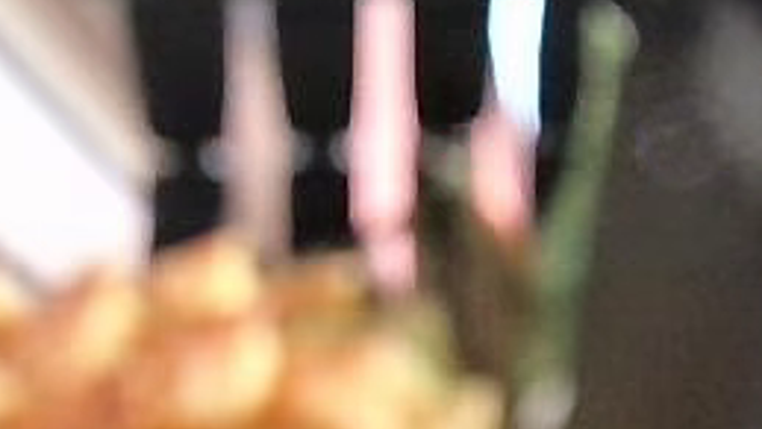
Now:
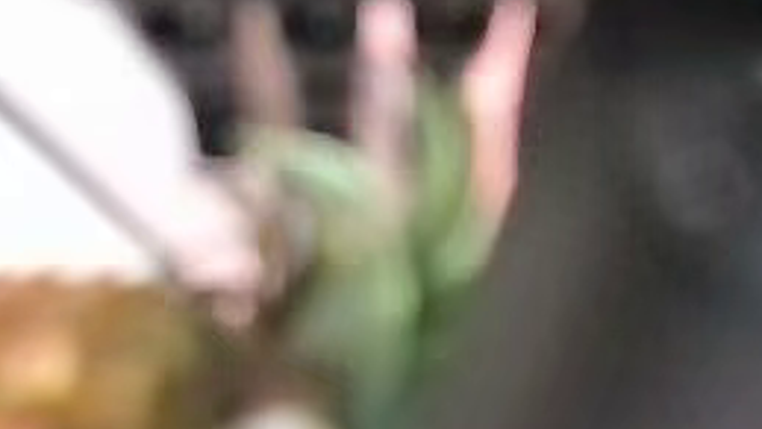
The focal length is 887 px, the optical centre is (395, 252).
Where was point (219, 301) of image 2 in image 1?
moved
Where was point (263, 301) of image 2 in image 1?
moved
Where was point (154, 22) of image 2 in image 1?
on the gripper
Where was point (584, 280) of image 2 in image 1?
on the gripper
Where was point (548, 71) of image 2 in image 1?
on the gripper
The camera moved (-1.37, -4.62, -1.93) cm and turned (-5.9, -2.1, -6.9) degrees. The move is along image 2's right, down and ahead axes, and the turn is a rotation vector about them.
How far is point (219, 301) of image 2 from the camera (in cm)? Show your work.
In image 1: it moved, so can't triangulate
Depth ≈ 13.4 cm
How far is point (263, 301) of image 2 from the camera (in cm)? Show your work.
In image 1: it moved, so can't triangulate
Depth ≈ 13.3 cm
